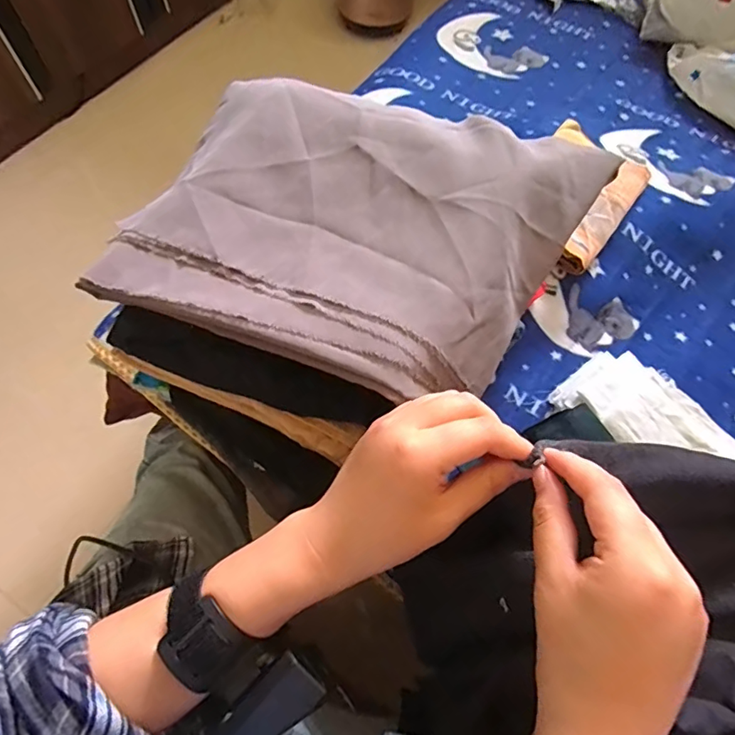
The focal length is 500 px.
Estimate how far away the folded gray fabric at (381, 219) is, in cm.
36.6
